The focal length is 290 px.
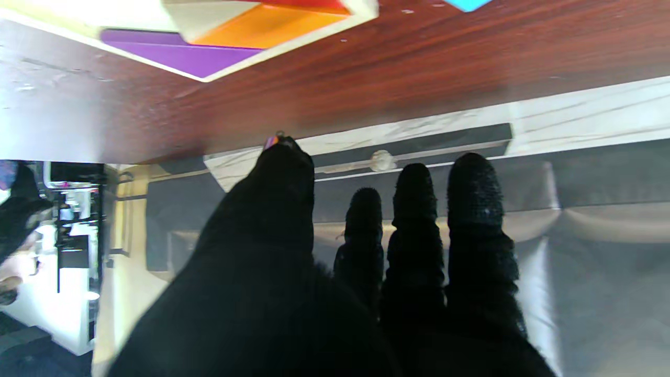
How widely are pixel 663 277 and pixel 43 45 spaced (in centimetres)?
64.9

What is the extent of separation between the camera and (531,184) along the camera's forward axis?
0.41 m

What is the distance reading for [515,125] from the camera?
1.339ft

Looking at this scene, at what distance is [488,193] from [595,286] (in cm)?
41.8

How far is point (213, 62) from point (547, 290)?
48.8 centimetres

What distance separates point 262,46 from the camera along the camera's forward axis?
18.3cm

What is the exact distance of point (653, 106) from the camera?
346 mm

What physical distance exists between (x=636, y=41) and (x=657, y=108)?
22.6 cm

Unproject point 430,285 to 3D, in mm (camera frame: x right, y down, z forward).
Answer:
(39, 42, 119)

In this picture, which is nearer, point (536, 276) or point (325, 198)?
point (536, 276)

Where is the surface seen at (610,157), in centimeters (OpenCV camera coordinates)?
(35.7, -3.4, 36.9)

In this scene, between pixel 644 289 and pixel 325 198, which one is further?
pixel 325 198

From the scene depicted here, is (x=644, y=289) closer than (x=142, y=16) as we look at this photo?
No

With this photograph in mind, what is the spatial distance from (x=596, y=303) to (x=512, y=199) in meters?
0.17

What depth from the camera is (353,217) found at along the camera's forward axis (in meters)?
0.15

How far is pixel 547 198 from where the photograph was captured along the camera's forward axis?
0.40m

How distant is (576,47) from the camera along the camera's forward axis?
0.21m

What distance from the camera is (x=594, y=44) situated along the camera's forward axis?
206 mm

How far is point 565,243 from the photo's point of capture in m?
0.39

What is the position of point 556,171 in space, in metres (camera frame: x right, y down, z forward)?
(0.303, -0.017, 0.394)

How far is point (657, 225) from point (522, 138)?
0.620ft
